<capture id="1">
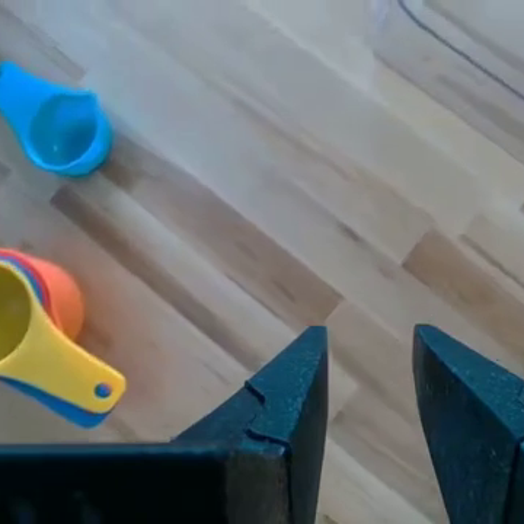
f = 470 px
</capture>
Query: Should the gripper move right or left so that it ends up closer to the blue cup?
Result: left
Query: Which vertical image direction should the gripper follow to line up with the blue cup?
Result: up
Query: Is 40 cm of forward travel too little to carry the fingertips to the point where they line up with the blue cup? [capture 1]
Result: No.
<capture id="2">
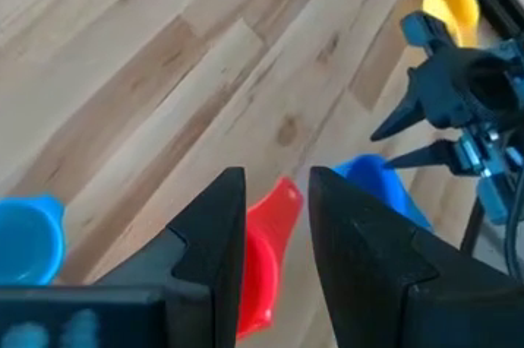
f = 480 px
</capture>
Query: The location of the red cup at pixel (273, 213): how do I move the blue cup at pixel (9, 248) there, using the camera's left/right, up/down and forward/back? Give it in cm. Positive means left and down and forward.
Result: -17.7, -1.2, 4.9
